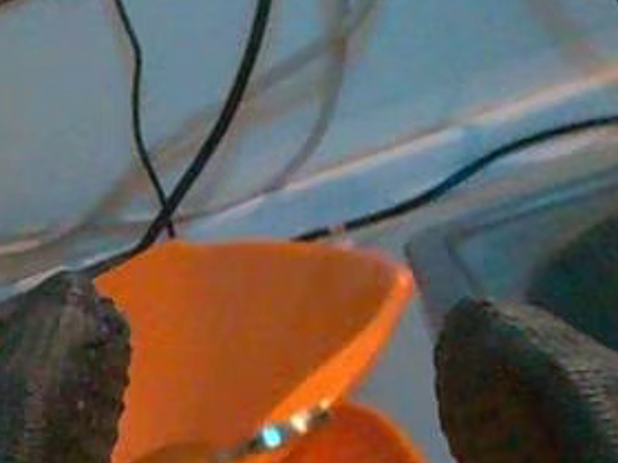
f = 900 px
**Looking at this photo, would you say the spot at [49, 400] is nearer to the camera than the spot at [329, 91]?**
Yep

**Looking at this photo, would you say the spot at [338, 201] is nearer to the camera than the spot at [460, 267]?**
Nope

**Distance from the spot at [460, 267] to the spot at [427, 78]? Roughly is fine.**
145 mm

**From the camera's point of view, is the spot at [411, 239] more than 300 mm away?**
Yep

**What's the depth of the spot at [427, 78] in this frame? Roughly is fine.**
That's 520 mm.

